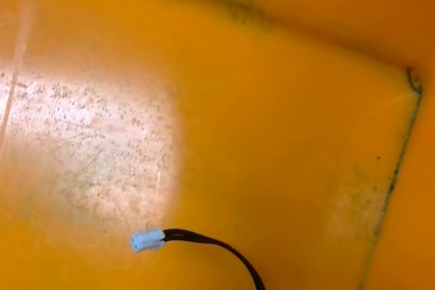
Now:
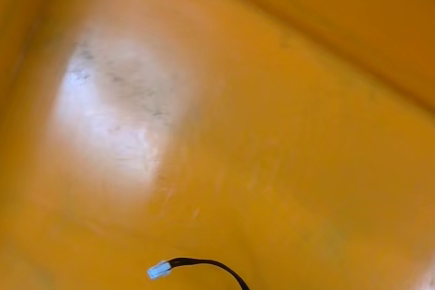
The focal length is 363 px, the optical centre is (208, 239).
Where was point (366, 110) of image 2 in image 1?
[66, 4]
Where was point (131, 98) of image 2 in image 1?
out of view
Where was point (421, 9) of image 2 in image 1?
out of view
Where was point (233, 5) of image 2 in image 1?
out of view
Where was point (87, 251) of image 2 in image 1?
out of view
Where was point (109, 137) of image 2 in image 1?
out of view
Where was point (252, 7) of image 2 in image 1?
out of view
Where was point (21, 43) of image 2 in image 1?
out of view
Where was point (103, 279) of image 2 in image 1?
out of view
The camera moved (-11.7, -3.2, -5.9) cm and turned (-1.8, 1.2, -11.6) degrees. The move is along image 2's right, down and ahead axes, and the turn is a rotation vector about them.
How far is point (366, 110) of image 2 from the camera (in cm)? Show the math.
In image 1: (66, 4)
Lens distortion: small
Corrected for the turn = (66, 4) rotated by (1.8, -1.2, 11.6) degrees = (107, -40)
Parallax in x = 107 − 366 = -259 px
Pixels from centre = 107 − 208 = -101 px
Depth = (focal length × move right − pixels from centre × move ahead) ÷ parallax = (363 × (-11.7) − (-101) × (-5.9)) ÷ (-259) = (-4247.1 − 595.9) ÷ (-259) = -4843 ÷ (-259) = 18.7 cm
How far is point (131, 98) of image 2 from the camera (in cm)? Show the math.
In image 1: out of view, so can't triangulate
Depth by eye ≈ 17.5 cm
